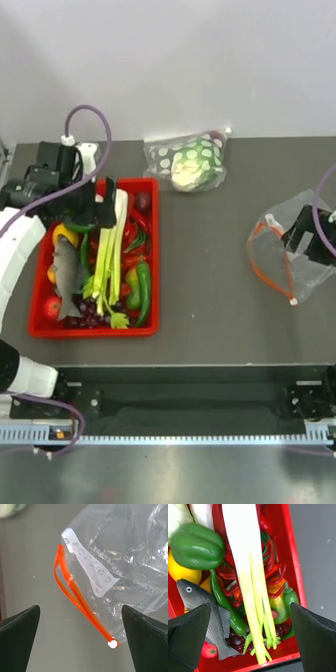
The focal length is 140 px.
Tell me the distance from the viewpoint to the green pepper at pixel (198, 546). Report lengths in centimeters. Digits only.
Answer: 22.0
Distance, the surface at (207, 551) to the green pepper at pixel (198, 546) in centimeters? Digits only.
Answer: 1.6
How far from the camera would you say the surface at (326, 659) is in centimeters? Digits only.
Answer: 7.9
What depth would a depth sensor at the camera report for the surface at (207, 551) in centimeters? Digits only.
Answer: 22.5
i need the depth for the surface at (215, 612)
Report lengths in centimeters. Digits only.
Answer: 28.2
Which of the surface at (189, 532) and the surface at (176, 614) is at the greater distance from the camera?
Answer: surface at (176, 614)
